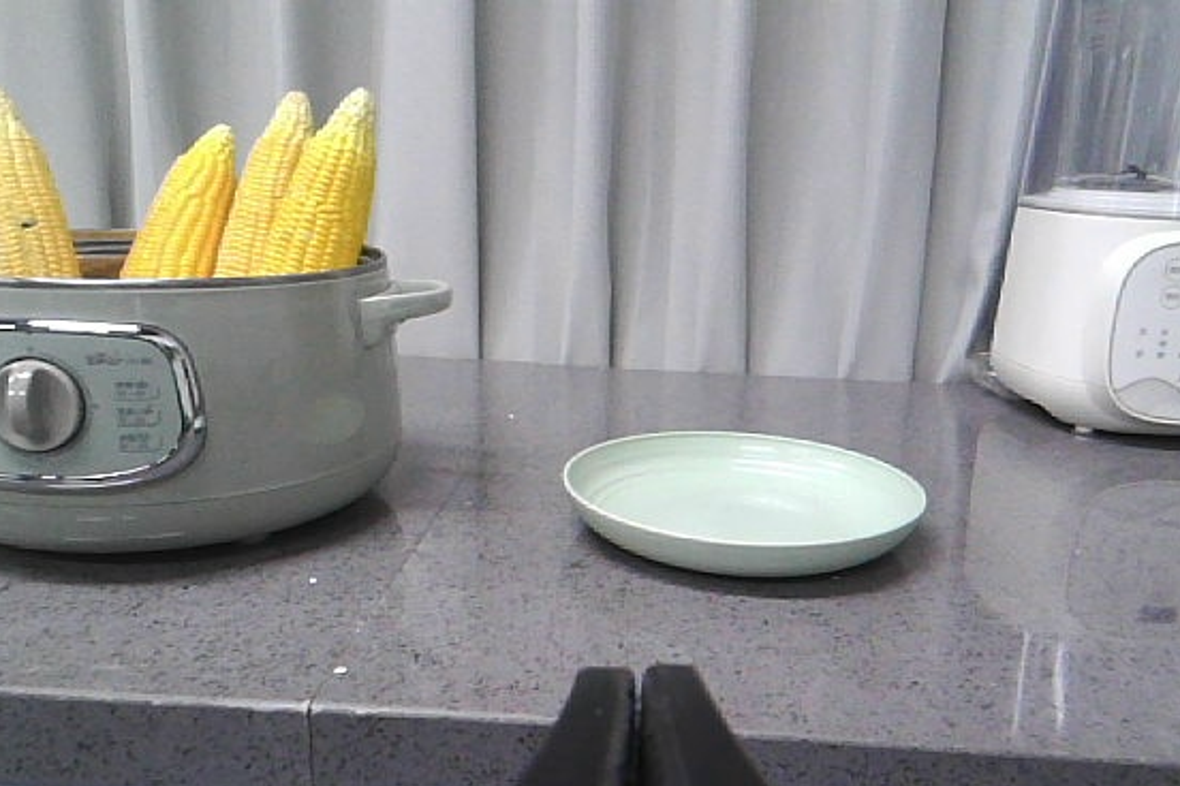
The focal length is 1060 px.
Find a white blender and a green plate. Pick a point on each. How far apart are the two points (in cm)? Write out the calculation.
White blender: pixel (1163, 225), depth ≈ 75.0 cm
Green plate: pixel (744, 500), depth ≈ 61.3 cm
Gap in the image plane ≈ 35.9 cm
Depth gap = 75.0 - 61.3 = 13.7 cm
Straight-line distance = √(gap in the image plane² + depth gap²) = √(35.9² + 13.7²) = 38.4 cm
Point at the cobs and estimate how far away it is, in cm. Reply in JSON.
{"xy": [278, 189], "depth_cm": 60.4}
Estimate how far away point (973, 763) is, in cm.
38.0
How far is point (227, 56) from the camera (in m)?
0.928
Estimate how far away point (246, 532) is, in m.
0.507
